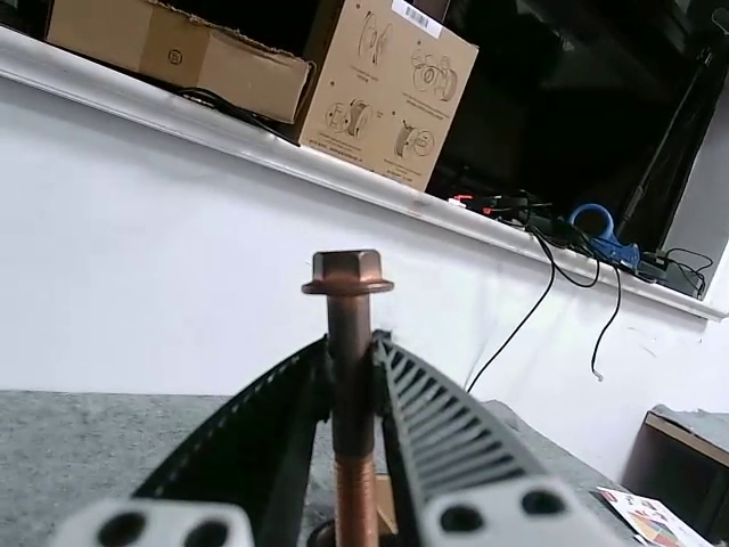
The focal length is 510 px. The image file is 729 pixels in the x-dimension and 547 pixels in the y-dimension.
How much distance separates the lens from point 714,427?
1.169m

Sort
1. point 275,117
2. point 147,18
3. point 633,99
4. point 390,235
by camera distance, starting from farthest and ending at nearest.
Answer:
point 633,99 → point 390,235 → point 275,117 → point 147,18

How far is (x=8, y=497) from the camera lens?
0.299 meters

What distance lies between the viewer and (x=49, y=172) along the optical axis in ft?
1.252

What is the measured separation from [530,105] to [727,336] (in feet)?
2.917

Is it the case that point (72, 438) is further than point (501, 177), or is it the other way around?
point (501, 177)

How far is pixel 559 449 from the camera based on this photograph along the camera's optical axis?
0.708m

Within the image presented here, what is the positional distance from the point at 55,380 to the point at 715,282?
1.195 meters

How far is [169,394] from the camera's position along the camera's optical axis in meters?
0.488

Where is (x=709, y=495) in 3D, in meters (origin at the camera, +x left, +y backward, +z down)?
(-0.725, -1.074, 0.462)

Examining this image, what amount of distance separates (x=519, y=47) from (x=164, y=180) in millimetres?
608

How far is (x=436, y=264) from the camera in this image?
0.647 meters

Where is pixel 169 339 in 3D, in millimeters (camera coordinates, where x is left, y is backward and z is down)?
(178, -473, 59)

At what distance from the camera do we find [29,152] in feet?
1.215

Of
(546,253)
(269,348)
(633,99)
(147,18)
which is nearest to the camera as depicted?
(147,18)

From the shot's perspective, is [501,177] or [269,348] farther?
[501,177]

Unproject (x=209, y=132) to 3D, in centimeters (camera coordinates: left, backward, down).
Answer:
(12.3, -41.0, -11.3)

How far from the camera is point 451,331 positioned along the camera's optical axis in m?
0.702

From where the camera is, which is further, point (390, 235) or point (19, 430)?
point (390, 235)

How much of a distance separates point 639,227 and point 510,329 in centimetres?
53.1

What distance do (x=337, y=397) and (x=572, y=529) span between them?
0.057 metres

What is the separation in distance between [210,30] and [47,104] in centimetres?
12.8

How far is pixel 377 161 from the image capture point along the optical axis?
58.3cm
